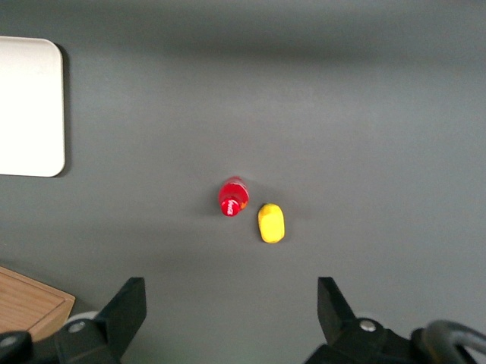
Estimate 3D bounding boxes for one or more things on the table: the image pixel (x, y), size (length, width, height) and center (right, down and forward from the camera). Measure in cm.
1. red bottle: [233, 195]; [4.6, 3.7, 18.4]; [-1.5, 1.8, 51.0] cm
2. yellow object: [270, 216]; [7.3, 4.9, 4.4]; [5.6, 7.9, 58.8] cm

